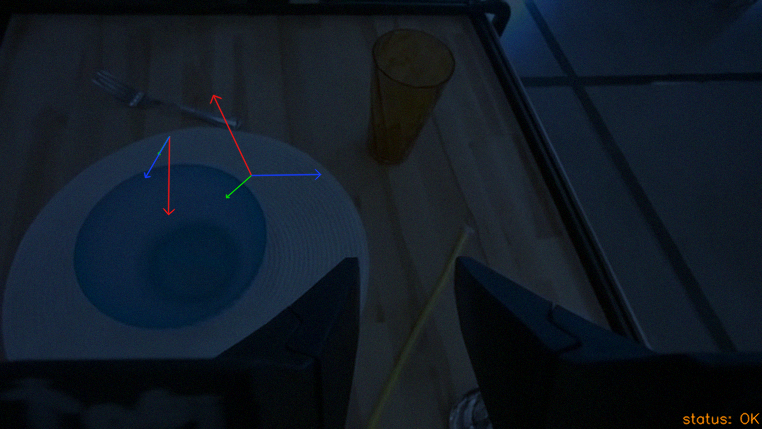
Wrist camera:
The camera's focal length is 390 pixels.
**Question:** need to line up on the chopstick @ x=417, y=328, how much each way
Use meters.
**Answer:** Move 0.032 meters right and 0.219 meters down to align with the chopstick @ x=417, y=328.

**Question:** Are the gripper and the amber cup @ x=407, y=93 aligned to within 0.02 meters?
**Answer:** No.

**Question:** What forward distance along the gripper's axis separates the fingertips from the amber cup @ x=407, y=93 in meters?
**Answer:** 0.327 meters more.

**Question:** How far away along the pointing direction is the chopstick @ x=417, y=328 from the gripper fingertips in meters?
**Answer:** Estimated 0.266 meters.

